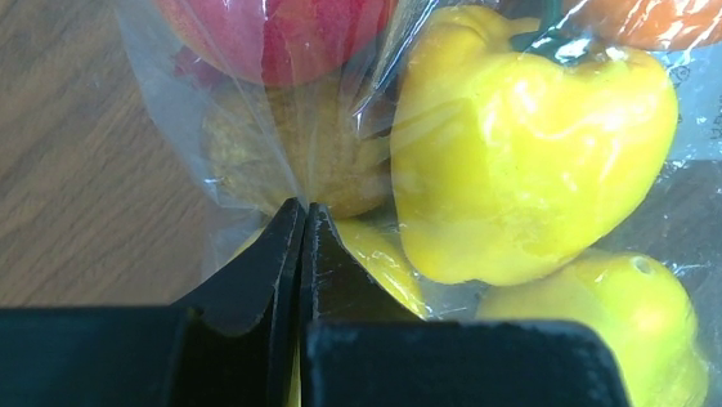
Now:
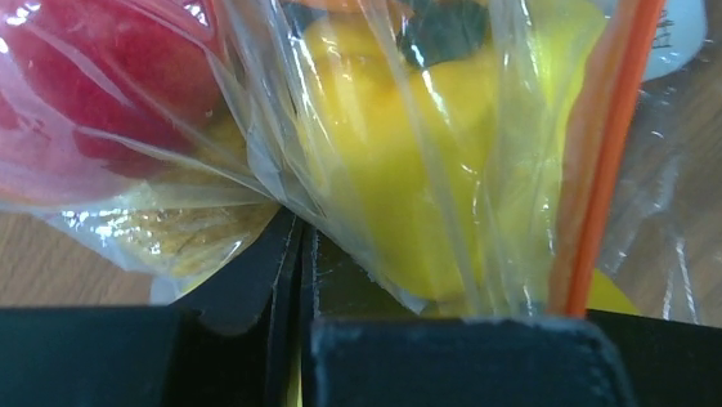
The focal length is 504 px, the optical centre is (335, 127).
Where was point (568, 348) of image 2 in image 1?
on the gripper
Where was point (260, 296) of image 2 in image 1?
on the gripper
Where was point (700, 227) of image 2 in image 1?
out of view
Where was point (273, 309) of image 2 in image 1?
on the gripper
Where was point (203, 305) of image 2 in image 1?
on the gripper
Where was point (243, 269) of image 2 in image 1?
on the gripper
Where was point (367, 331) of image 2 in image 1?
on the gripper
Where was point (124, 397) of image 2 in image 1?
on the gripper
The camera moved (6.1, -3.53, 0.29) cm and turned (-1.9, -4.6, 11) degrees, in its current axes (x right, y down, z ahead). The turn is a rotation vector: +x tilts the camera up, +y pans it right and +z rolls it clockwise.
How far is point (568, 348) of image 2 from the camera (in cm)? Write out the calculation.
In image 1: it moves with the camera, so can't triangulate
Depth ≈ 3.2 cm
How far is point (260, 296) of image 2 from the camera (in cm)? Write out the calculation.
In image 1: it moves with the camera, so can't triangulate
Depth ≈ 7.9 cm
